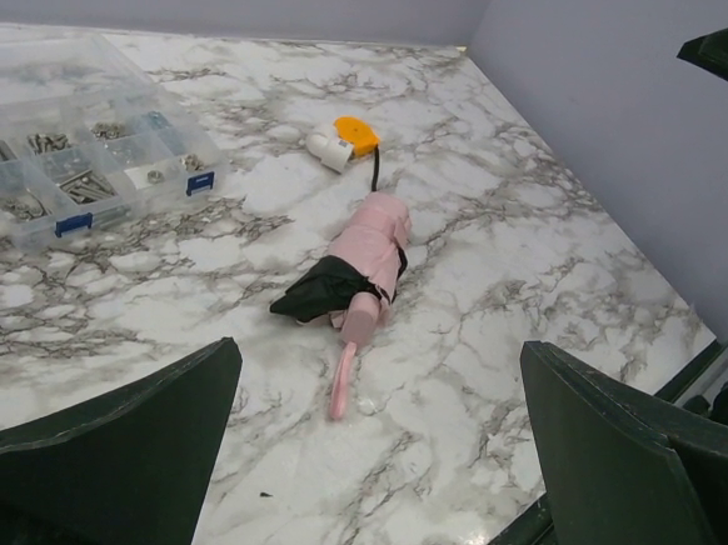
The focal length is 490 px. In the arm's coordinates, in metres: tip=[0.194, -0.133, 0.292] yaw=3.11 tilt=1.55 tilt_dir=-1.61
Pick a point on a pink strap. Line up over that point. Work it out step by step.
Pink strap: pixel (343, 371)
Spot straight below the gripper: (242, 541)
Offset right in the image ≈ 0.060 m
Offset up in the image ≈ 0.146 m
Image right, in the arm's axes = (cos(yaw), sin(yaw)) = (cos(3.11), sin(3.11)) = (-1.000, 0.032)
Image up, in the arm's axes = (-sin(yaw), cos(yaw)) = (-0.032, -1.000)
Move = offset right × image right + offset up × image up = 0.060 × (-1.000, 0.032) + 0.146 × (-0.032, -1.000) = (-0.065, -0.144) m
Goal = tip + move = (0.194, -0.133) + (-0.065, -0.144) = (0.129, -0.277) m
Distance to move = √((-0.065)² + (-0.144)²) = 0.158 m
Lined up before the move (within 0.02 m)? 0.158 ≥ 0.02, so no
